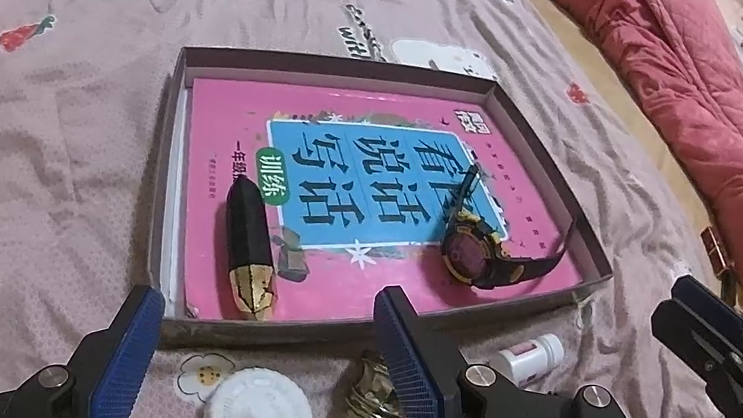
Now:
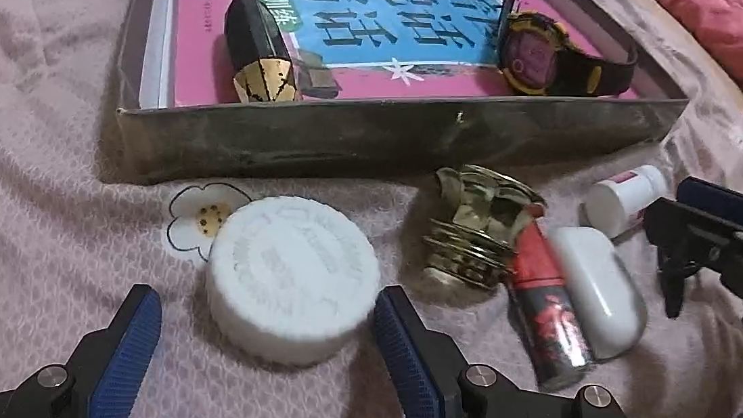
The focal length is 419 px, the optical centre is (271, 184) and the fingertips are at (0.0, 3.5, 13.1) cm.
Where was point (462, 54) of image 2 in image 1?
[415, 232]
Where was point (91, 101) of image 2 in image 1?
[119, 261]
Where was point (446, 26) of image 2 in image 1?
[410, 198]
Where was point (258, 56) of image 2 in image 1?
[249, 260]
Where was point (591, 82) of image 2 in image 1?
[513, 276]
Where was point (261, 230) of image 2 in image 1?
[241, 394]
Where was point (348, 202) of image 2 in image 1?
[299, 370]
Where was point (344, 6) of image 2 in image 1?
[327, 174]
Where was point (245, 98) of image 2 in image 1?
[237, 297]
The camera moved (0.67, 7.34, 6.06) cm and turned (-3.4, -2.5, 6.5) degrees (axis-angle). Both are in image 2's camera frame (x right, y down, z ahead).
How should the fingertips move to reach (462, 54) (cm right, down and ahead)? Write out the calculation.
Match in image 1: (415, 232)
Lens distortion: too large to triangulate
Estimated depth ≈ 19.9 cm
Right of the camera ≈ 10.2 cm
Down from the camera ≈ -6.9 cm
From the fingertips = (right, down, depth) - fingertips = (10.2, -6.9, 19.9) - (0.0, 3.5, 13.1) = (10.2, -10.4, 6.8) cm
Between the fingers? no
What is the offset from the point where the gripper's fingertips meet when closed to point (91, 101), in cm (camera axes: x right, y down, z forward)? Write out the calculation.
Match in image 1: (119, 261)
Lens distortion: too large to triangulate
Estimated depth ≈ 16.6 cm
Right of the camera ≈ -7.8 cm
Down from the camera ≈ -3.5 cm
From the fingertips = (right, down, depth) - fingertips = (-7.8, -3.5, 16.6) - (0.0, 3.5, 13.1) = (-7.8, -7.0, 3.5) cm
Between the fingers? no
